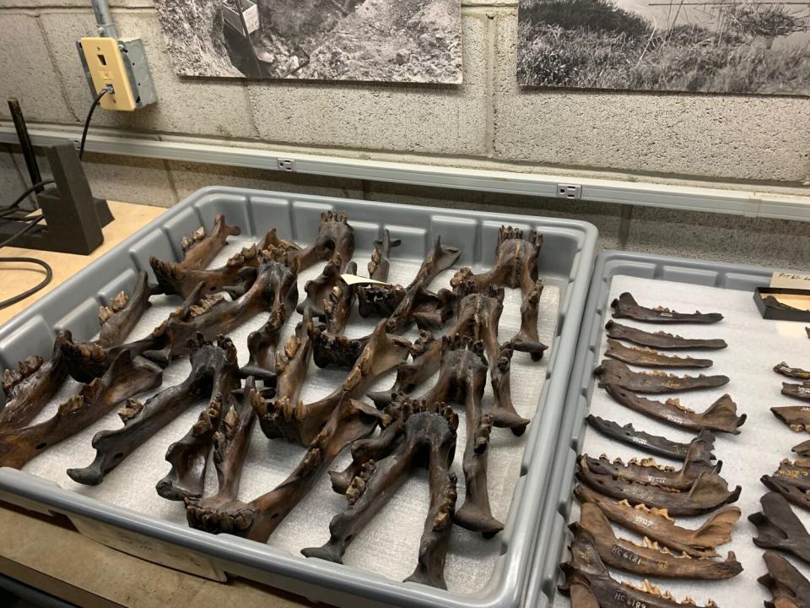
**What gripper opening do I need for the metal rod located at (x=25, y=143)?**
17 mm.

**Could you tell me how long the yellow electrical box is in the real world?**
114 mm.

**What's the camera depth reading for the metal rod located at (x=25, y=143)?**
1192 mm.

